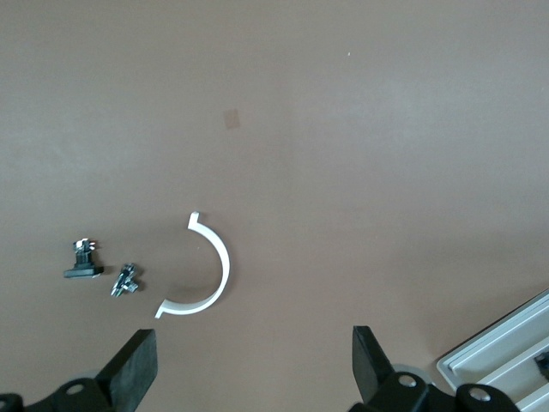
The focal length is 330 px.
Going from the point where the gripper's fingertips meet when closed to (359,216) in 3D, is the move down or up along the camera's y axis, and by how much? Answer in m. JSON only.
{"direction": "up", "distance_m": 0.050}

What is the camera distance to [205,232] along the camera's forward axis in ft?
1.850

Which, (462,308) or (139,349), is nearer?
(139,349)

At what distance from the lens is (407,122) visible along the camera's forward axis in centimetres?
54.7

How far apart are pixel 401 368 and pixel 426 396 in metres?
0.560

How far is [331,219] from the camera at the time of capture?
22.41 inches

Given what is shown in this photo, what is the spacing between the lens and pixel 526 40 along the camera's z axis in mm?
529

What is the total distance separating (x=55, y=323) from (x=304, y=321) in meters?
0.452

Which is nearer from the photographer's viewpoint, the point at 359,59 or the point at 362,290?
the point at 359,59

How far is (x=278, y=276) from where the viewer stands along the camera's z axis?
1.915 ft

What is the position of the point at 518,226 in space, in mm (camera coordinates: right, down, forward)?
(416, 28, 567)

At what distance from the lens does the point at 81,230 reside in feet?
1.884

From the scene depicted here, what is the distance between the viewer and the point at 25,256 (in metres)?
0.581

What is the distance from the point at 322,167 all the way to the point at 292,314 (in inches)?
10.39

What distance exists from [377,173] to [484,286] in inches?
11.01

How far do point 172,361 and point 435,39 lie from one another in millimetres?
713

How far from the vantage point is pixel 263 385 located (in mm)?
611

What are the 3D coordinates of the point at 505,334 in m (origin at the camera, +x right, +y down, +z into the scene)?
(0.395, 0.215, 0.569)

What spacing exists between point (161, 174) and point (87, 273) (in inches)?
8.45

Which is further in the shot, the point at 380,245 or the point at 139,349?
the point at 380,245

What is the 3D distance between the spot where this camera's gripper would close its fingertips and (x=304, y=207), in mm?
412

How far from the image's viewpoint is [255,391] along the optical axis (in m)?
0.613

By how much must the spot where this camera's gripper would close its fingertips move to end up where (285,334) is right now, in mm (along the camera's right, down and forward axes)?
(25, 162, 433)

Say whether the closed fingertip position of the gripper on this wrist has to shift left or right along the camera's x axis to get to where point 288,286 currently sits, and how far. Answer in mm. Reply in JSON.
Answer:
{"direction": "right", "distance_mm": 31}

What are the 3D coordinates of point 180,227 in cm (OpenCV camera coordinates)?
(-16.7, 3.1, 57.3)
